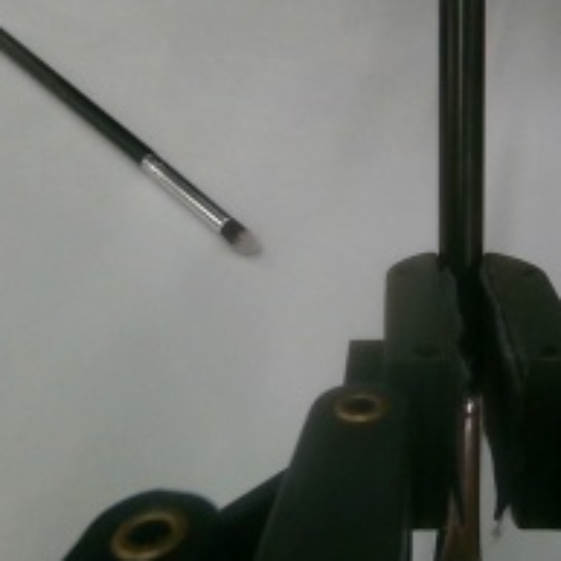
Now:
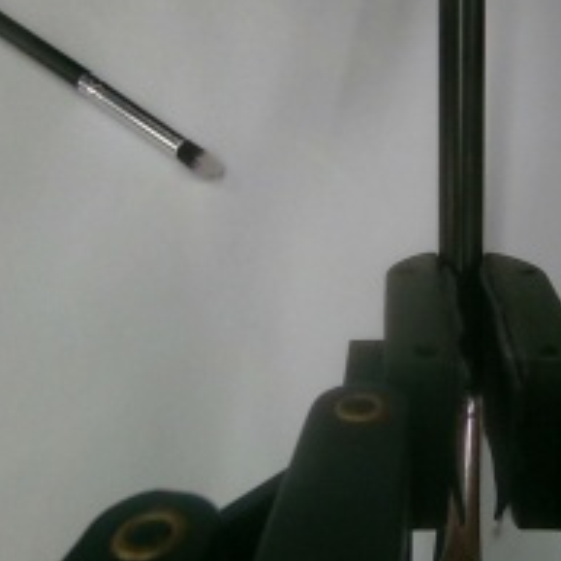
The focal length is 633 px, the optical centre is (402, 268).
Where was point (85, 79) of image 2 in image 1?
[149, 158]
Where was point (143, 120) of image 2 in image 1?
[195, 197]
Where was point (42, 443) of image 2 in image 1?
[52, 481]
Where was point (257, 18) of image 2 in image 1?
[307, 126]
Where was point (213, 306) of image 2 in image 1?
[235, 369]
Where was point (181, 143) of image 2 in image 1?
[226, 220]
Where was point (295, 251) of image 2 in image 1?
[317, 327]
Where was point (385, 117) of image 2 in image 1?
[412, 219]
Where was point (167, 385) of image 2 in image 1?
[181, 438]
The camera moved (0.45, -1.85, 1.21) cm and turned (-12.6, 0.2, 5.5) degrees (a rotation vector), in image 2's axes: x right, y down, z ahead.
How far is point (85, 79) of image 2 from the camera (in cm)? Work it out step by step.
Match in image 1: (149, 158)
Lens distortion: small
Corrected for the turn = (149, 158) rotated by (12.6, -0.2, -5.5) degrees = (114, 34)
Shift in y = 34 - 79 = -45 px
Pixels from centre = 34 - 268 = -234 px
Depth = (focal length * move down - pixels from centre * move ahead) / shift = (633 * (-1.85) - (-234) * 1.21) / (-45) = (-1171.05 - (-283.14)) / (-45) = -887.91 / (-45) = 19.7 cm
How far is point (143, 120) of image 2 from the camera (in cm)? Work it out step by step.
Match in image 1: (195, 197)
Lens distortion: small
Corrected for the turn = (195, 197) rotated by (12.6, -0.2, -5.5) degrees = (170, 72)
Shift in y = 72 - 120 = -48 px
Pixels from centre = 72 - 268 = -196 px
Depth = (focal length * move down - pixels from centre * move ahead) / shift = (633 * (-1.85) - (-196) * 1.21) / (-48) = (-1171.05 - (-237.16)) / (-48) = -933.89 / (-48) = 19.5 cm
